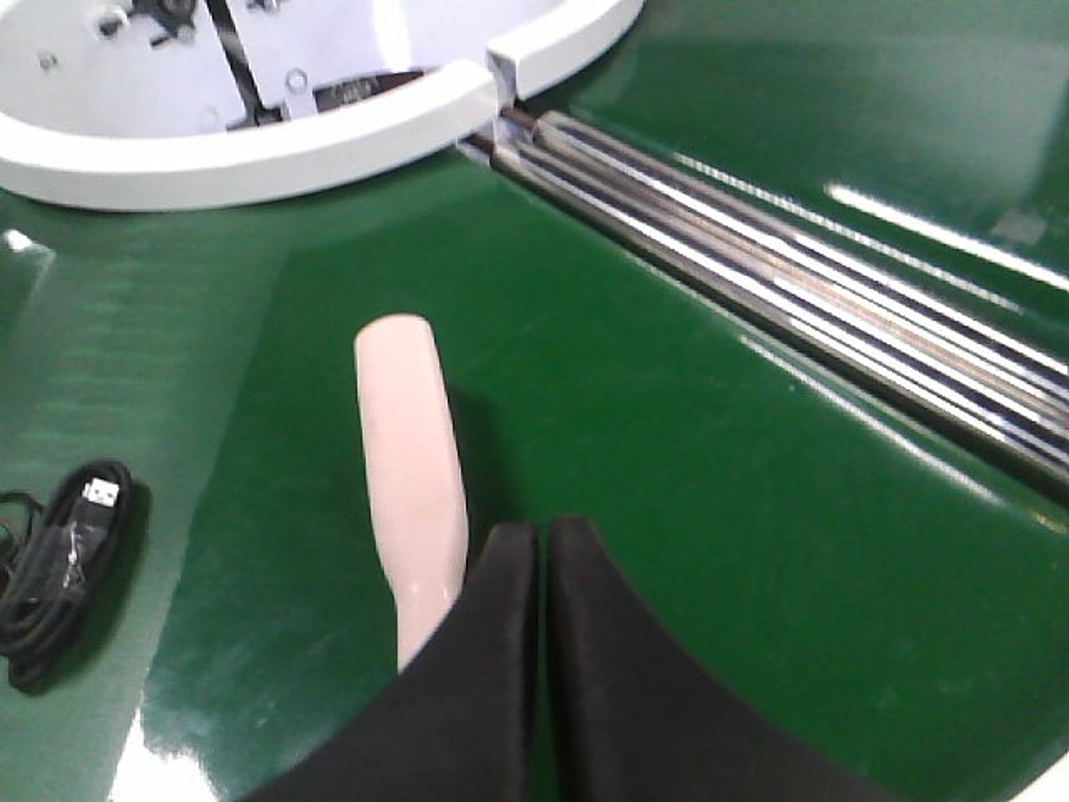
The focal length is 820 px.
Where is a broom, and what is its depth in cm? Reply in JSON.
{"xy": [411, 450], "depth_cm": 33.8}
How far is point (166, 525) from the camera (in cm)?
39.6
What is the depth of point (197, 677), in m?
0.342
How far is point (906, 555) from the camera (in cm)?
35.0
